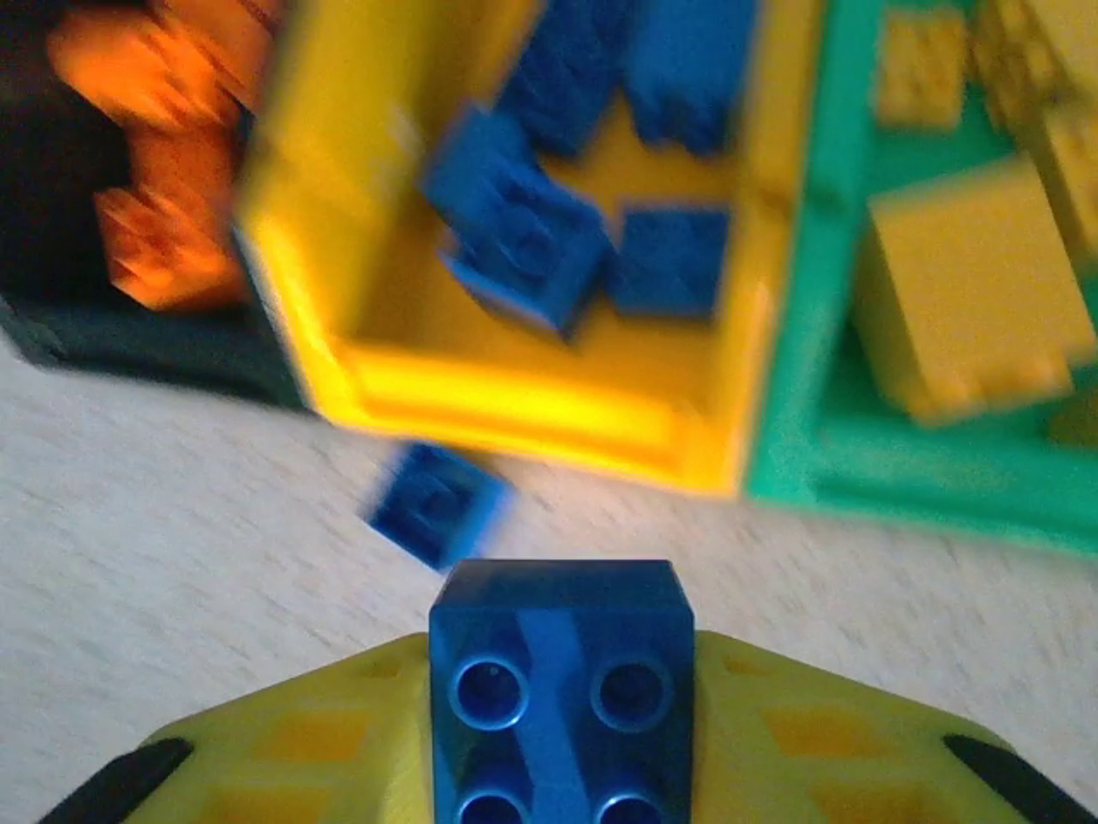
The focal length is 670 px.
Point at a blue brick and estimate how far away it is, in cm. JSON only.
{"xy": [440, 505], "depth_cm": 19.8}
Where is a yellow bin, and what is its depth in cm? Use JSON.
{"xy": [398, 352], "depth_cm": 18.0}
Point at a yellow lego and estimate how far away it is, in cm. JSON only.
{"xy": [970, 309], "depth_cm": 13.1}
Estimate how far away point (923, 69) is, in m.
0.191
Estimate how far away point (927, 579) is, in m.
0.185
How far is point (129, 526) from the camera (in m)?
0.248
